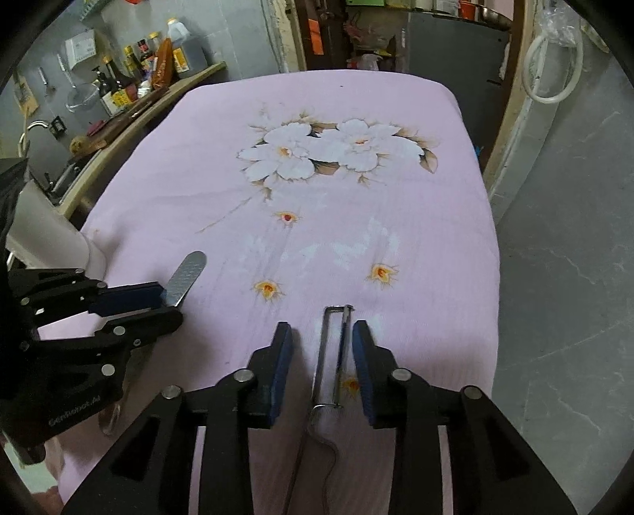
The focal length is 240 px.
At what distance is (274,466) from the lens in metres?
0.092

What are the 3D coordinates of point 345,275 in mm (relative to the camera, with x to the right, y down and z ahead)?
(15, 5, 136)

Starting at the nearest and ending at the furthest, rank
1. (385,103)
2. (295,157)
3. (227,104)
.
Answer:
(295,157) → (385,103) → (227,104)

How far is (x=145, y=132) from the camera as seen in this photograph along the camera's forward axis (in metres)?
0.439

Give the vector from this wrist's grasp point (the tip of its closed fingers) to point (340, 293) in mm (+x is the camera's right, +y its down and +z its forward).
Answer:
(11, -22, 3)

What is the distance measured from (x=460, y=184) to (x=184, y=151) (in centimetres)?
30.4

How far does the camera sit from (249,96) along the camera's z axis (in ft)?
0.961

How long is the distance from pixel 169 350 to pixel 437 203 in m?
0.207

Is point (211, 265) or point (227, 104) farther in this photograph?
point (227, 104)

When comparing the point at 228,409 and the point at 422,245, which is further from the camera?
the point at 422,245

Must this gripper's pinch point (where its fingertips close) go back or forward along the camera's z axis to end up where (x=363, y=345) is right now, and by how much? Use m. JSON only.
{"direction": "back", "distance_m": 0.030}

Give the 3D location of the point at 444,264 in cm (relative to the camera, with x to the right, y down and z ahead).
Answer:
(7.6, -0.2, 13.4)

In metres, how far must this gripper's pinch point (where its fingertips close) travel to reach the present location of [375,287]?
0.039

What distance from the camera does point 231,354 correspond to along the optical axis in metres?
0.123

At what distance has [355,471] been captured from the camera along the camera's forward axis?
8.6 cm

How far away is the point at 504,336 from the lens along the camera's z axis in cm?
64.8

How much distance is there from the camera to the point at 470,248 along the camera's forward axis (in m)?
0.138

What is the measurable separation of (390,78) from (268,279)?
33.9 centimetres

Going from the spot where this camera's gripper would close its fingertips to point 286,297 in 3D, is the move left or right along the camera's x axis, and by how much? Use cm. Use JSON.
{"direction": "left", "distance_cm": 1.9}

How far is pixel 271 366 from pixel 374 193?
0.440 feet

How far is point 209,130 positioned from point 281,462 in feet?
1.152

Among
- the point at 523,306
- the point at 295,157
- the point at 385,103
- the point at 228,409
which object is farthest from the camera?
the point at 523,306

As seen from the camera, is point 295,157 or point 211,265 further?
point 295,157

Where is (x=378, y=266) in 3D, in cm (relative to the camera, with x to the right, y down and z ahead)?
(3.4, -0.1, 13.7)

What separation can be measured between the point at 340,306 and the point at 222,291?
7.3 centimetres

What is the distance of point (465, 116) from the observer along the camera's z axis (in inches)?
31.56

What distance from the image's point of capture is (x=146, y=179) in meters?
0.234
